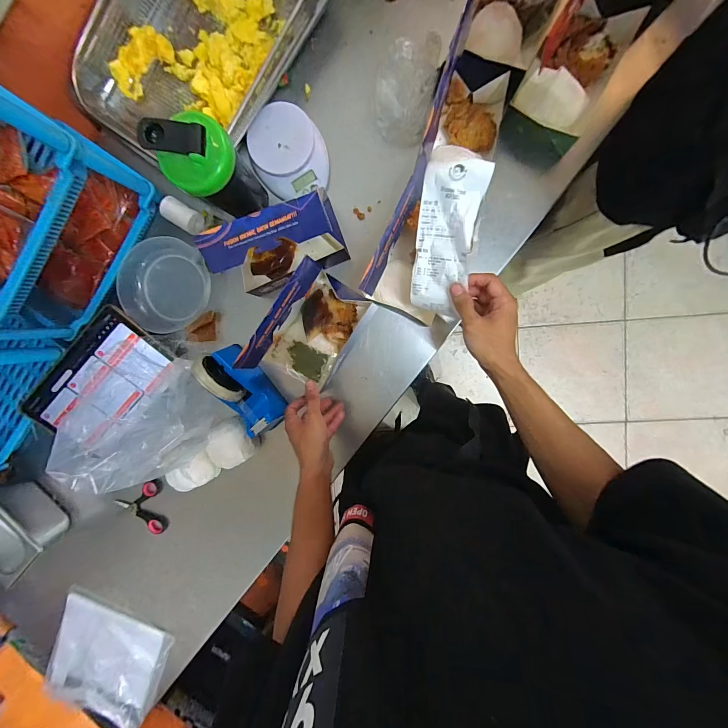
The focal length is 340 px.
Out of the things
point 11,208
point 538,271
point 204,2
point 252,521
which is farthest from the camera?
point 252,521

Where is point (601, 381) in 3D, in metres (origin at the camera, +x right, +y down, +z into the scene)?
(0.934, 0.071, 1.323)

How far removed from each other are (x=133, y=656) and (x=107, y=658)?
2.25 inches

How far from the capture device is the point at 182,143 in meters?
0.392

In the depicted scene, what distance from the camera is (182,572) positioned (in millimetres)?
685

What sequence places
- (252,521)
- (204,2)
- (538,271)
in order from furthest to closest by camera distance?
(252,521) → (538,271) → (204,2)

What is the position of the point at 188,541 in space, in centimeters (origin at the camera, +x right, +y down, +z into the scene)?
(-36.8, 37.1, 70.3)

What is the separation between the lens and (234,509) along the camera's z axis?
0.781 meters

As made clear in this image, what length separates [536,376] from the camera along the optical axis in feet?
4.400

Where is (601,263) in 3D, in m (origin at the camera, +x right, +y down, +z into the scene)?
(0.884, -0.375, 1.252)

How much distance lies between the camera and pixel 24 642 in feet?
2.358

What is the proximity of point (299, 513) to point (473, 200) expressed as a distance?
1.487 ft

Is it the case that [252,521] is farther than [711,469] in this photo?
No

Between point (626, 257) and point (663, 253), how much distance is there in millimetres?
113

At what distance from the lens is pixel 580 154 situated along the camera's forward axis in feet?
1.678

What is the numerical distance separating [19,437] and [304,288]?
0.673 metres

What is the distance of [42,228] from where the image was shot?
43.2cm

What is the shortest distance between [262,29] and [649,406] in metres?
1.637

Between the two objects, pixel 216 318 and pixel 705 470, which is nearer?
pixel 216 318

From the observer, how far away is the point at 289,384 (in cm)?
62.0

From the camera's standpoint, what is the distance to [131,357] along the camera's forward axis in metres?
0.560

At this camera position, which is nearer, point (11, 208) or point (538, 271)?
point (11, 208)

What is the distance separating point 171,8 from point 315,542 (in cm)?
85.0
